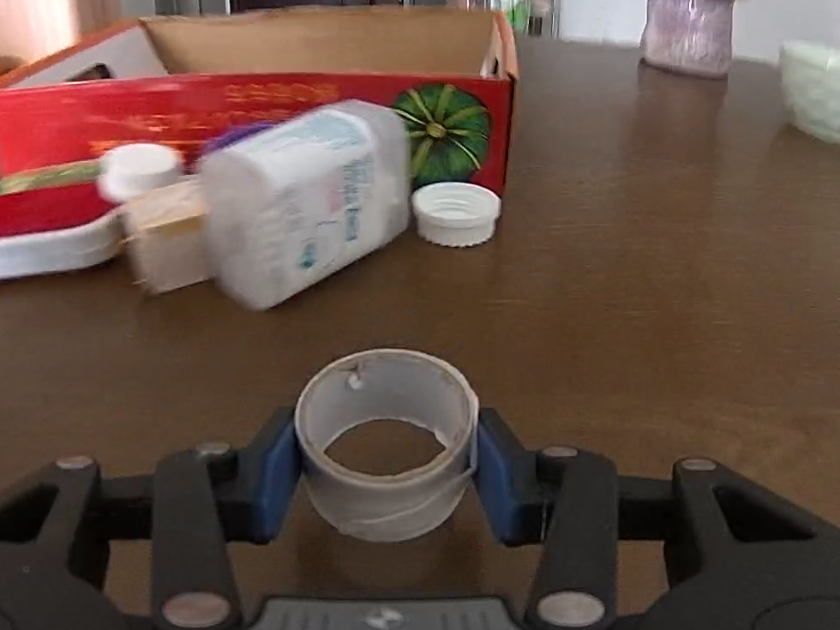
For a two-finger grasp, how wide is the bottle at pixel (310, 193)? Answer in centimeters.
About 6.4cm.
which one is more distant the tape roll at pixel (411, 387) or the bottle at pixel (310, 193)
The bottle.
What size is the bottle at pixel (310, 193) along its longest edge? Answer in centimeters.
About 9.3cm.
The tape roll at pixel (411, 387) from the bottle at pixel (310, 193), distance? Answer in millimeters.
About 112mm.
